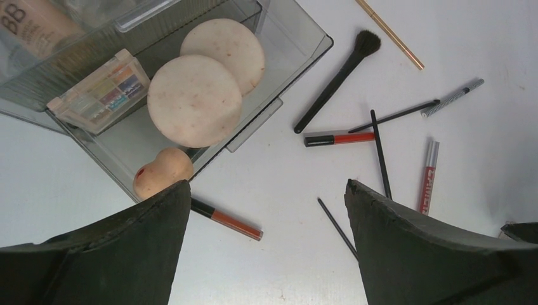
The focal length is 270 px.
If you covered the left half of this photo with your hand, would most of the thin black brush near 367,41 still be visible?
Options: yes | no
yes
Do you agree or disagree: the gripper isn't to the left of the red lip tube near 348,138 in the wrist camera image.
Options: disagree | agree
disagree
